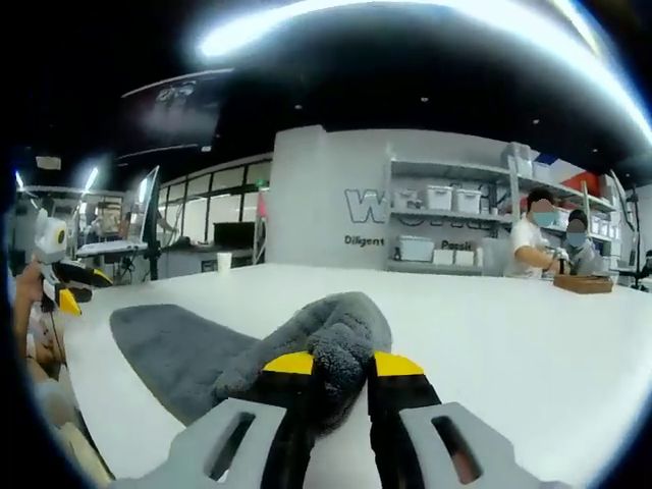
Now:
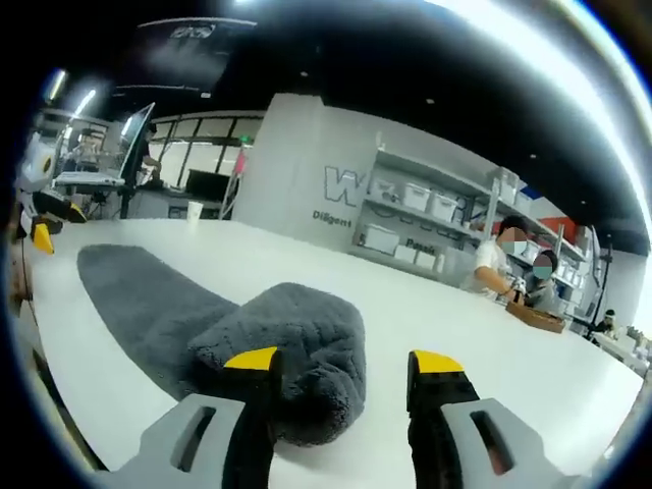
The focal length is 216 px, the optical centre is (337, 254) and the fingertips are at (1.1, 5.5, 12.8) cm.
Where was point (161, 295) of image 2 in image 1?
[196, 345]
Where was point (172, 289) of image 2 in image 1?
[207, 338]
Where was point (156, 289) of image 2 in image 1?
[191, 340]
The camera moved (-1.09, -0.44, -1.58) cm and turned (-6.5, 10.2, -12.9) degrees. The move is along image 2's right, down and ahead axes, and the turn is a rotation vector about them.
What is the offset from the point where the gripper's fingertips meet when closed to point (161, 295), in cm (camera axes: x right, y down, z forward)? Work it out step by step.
Same point in image 1: (196, 345)
Lens distortion: too large to triangulate
Depth by eye ≈ 20.3 cm
Right of the camera ≈ -22.4 cm
Down from the camera ≈ 5.3 cm
Offset = (right, down, depth) - fingertips = (-22.4, 5.3, 20.3) - (1.1, 5.5, 12.8) = (-23.5, -0.2, 7.5) cm
Between the fingers? no
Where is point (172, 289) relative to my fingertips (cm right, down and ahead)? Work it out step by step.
Same point in image 1: (207, 338)
Lens distortion: too large to triangulate
Depth by eye ≈ 23.1 cm
Right of the camera ≈ -22.7 cm
Down from the camera ≈ 4.9 cm
Offset = (right, down, depth) - fingertips = (-22.7, 4.9, 23.1) - (1.1, 5.5, 12.8) = (-23.8, -0.6, 10.3) cm
Between the fingers? no
